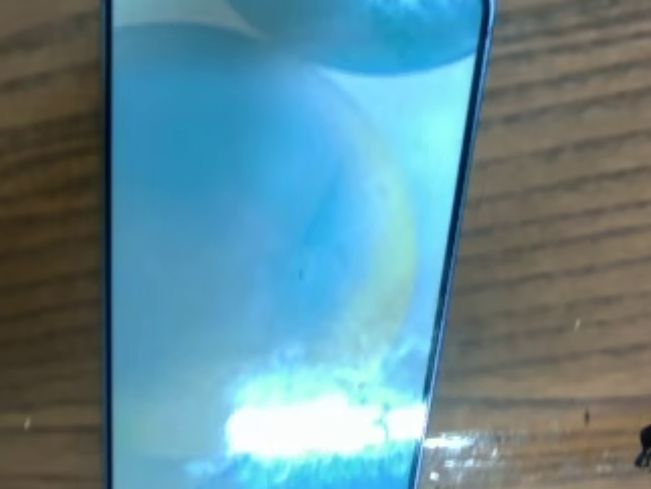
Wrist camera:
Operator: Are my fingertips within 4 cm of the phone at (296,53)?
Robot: No.
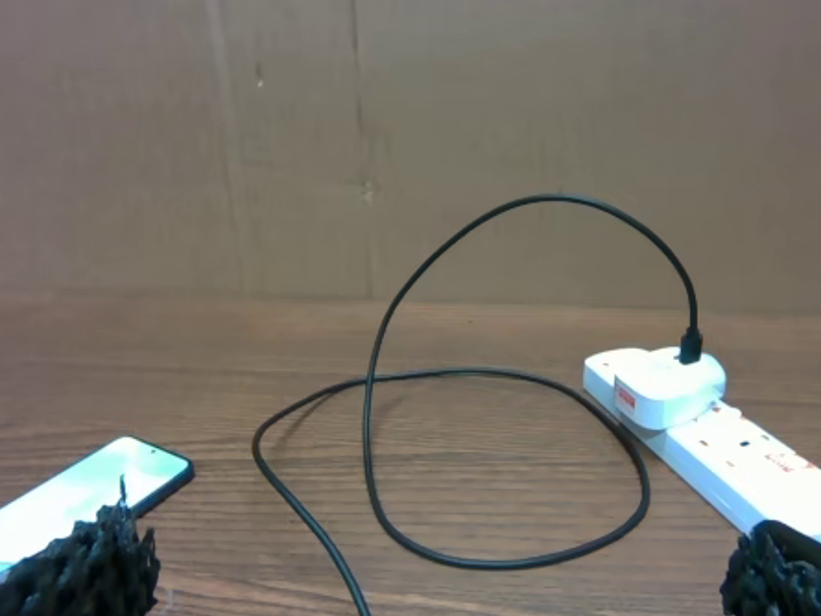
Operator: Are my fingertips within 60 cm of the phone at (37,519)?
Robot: Yes.
